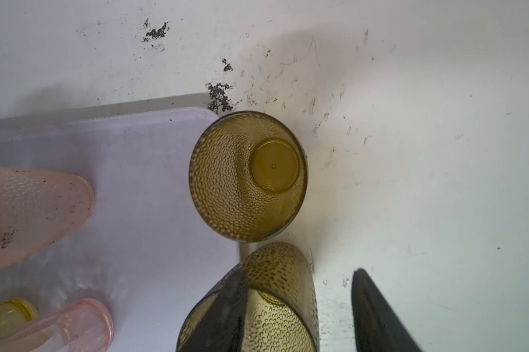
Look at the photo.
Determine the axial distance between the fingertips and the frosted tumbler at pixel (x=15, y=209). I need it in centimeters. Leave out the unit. 7.3
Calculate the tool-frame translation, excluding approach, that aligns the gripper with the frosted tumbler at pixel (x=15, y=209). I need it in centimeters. left 19.7 / down 3.0
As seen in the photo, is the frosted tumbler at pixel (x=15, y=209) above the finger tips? yes
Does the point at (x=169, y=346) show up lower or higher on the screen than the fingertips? lower
